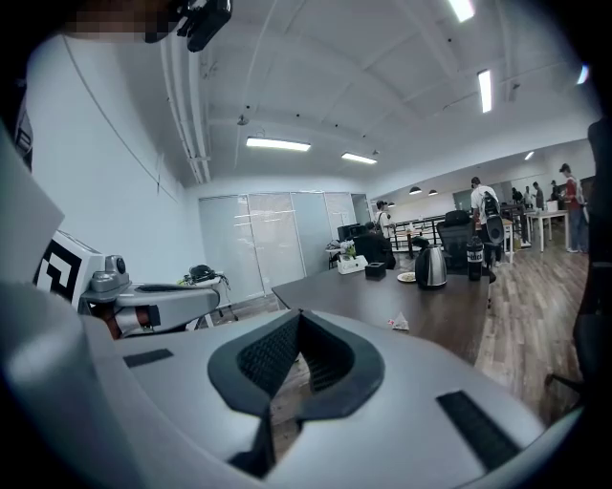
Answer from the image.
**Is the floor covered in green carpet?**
No, the floor has wood-look planks.

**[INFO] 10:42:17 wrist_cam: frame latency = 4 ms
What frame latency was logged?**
The logged frame latency was 4 ms.

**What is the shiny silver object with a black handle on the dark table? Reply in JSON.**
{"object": "kettle"}

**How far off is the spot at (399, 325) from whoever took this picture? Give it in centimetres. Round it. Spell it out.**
Forty centimetres

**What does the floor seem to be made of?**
Wood or wood-look planks

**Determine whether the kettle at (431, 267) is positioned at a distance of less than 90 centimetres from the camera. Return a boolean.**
True

